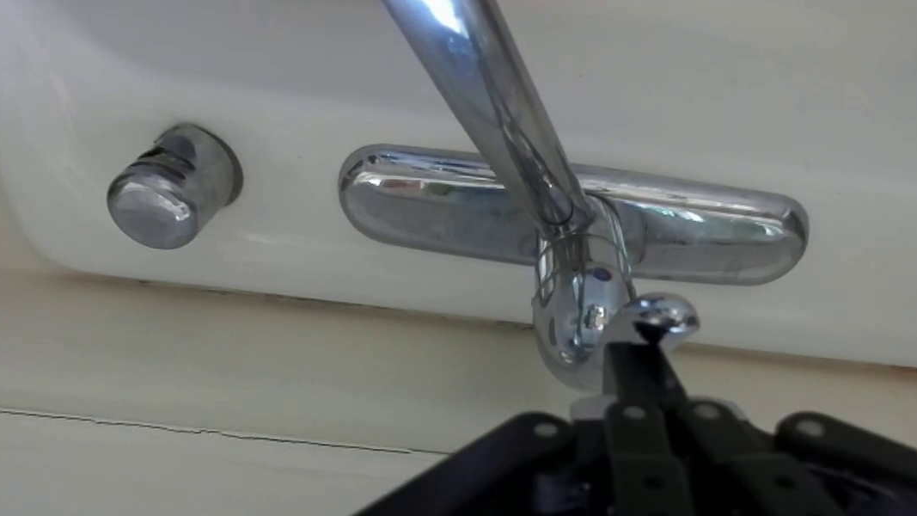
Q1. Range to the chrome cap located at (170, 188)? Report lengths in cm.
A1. 29.5 cm

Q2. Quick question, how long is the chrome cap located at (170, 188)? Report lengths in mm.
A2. 68 mm

